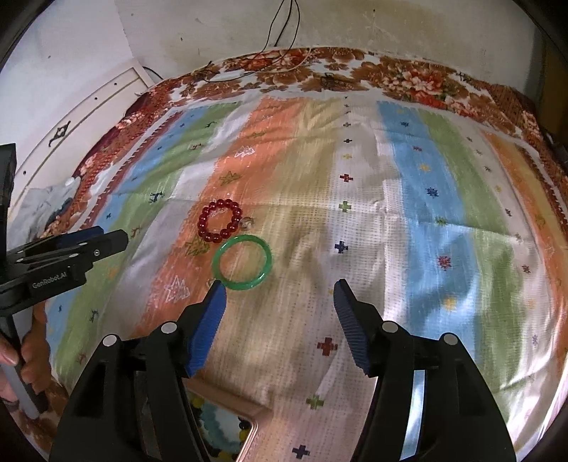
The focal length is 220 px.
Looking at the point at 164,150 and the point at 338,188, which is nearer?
the point at 338,188

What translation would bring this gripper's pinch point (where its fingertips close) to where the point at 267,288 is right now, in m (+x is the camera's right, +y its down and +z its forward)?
(-0.018, 0.024, 0.106)

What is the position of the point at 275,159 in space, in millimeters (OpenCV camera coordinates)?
(-14, -127, 363)

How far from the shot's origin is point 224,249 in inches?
10.72

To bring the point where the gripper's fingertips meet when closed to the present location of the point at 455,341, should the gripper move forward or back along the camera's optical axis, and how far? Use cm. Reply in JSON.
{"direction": "back", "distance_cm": 7.0}

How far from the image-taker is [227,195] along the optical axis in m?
0.33

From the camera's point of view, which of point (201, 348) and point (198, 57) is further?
point (198, 57)

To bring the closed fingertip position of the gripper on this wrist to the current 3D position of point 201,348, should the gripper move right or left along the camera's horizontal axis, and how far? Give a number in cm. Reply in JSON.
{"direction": "left", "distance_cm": 3.4}

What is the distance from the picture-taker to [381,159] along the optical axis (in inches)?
12.61

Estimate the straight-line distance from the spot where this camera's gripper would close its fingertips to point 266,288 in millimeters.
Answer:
110

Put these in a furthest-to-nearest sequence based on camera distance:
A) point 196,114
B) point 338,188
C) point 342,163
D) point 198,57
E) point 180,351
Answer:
point 198,57 → point 196,114 → point 342,163 → point 338,188 → point 180,351

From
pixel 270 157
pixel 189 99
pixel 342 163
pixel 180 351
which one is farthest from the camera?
pixel 189 99

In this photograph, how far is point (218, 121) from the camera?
0.49 metres

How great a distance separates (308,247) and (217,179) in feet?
0.68

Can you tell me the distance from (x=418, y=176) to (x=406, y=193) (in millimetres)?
53

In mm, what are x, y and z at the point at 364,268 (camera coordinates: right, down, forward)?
(91, 39, 230)

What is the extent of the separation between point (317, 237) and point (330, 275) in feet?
0.17

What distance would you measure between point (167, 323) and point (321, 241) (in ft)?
0.68

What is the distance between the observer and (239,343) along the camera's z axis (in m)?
0.20

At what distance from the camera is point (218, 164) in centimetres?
38.0

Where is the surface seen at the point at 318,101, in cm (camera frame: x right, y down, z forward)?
(8.9, -33.8, 48.3)

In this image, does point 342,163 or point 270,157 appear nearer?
point 342,163

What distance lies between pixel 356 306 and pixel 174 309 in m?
0.23

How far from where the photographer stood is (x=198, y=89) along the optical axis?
0.69 metres

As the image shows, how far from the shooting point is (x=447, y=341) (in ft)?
0.20

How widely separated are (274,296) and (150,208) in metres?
0.28

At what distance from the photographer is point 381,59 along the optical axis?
55.8 cm
